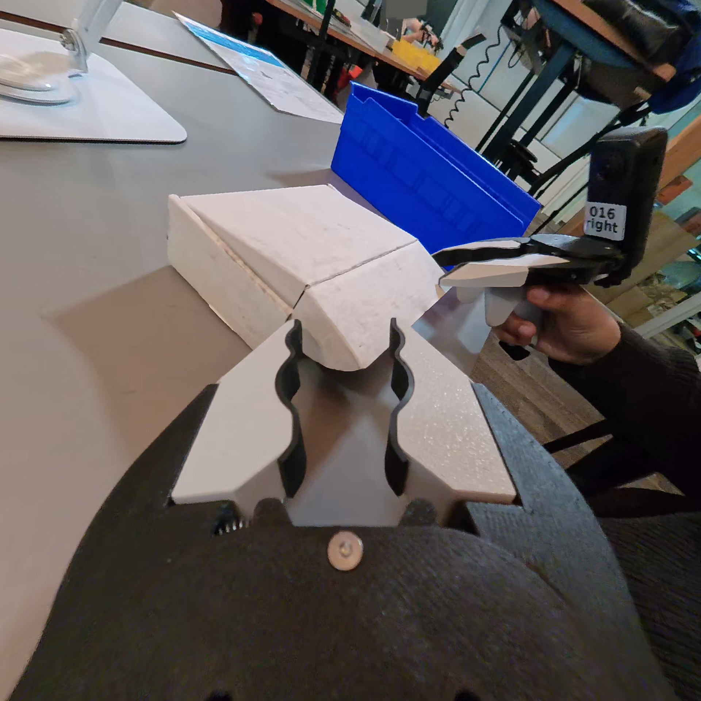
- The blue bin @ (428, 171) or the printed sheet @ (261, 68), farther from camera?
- The printed sheet.
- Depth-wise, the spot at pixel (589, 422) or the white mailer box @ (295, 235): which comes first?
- The white mailer box @ (295, 235).
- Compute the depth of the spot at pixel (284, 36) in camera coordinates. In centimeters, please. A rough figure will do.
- 212 centimeters.
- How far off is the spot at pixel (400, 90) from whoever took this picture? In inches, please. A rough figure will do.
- 126 inches.
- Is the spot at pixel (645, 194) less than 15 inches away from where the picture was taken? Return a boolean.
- True
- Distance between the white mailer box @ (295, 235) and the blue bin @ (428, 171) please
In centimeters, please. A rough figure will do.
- 27 centimeters.
